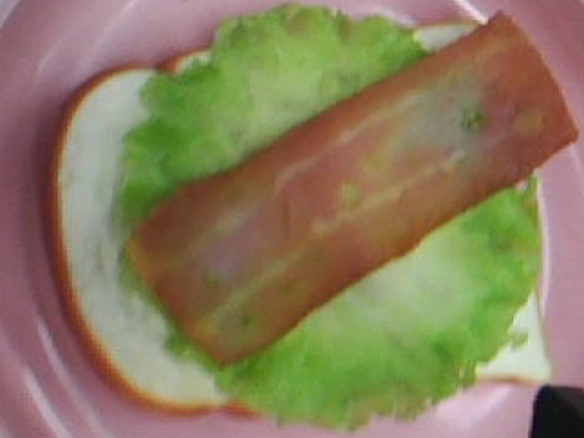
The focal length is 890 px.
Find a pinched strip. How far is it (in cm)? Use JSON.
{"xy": [257, 241], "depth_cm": 21.6}
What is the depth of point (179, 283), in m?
0.213
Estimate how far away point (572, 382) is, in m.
0.270
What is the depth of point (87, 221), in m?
0.221
